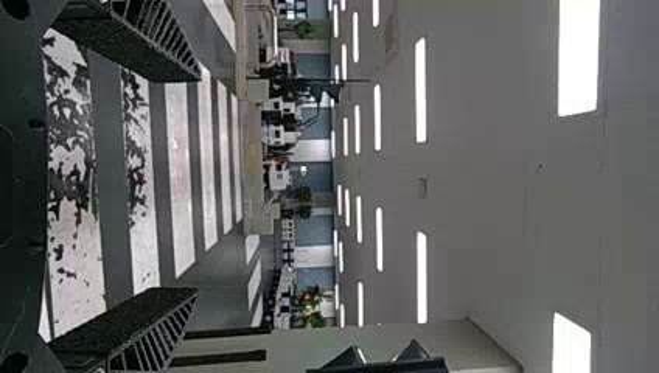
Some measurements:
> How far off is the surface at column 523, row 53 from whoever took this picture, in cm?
Approximately 230.3 centimeters
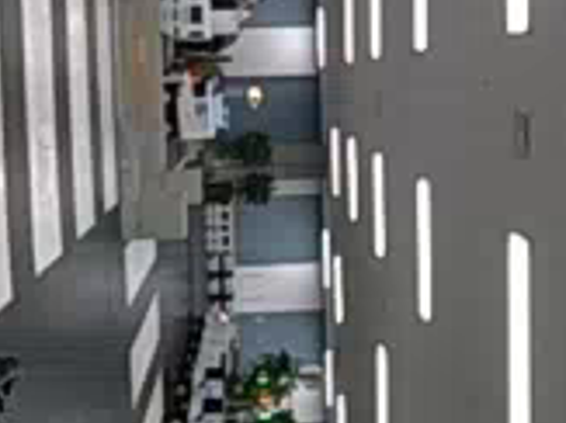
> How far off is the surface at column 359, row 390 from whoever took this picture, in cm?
Approximately 1158.0 centimeters
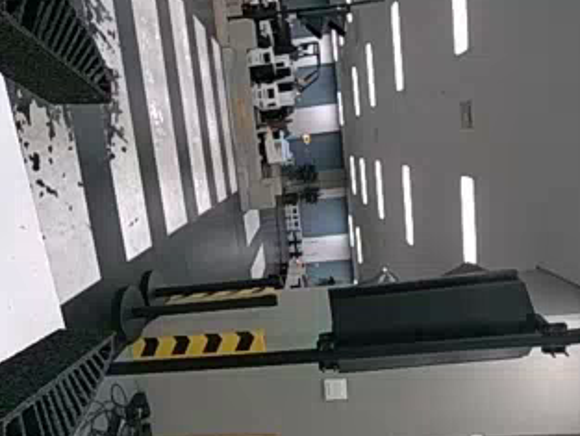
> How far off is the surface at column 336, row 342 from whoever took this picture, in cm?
Approximately 154.4 centimeters
